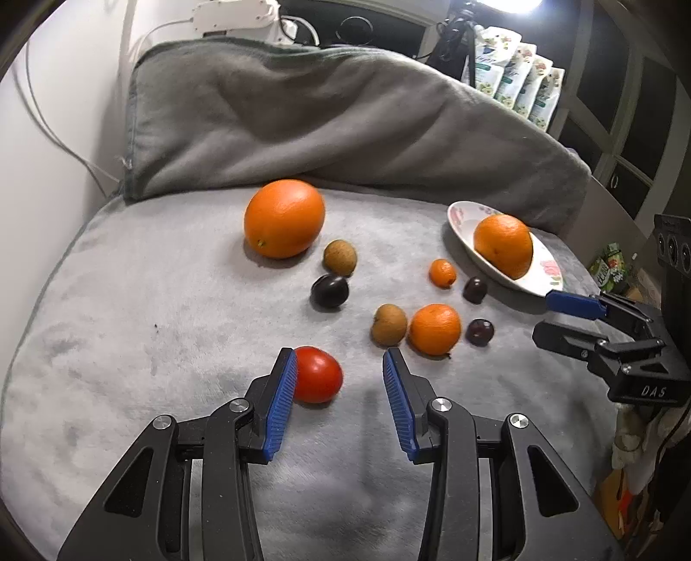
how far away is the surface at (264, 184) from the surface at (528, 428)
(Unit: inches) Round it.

13 inches

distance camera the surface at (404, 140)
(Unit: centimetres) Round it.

30 centimetres

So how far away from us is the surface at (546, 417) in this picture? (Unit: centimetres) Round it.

15 centimetres

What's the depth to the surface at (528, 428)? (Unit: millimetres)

59 millimetres

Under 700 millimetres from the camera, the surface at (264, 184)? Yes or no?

yes

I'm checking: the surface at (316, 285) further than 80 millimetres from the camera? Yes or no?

yes

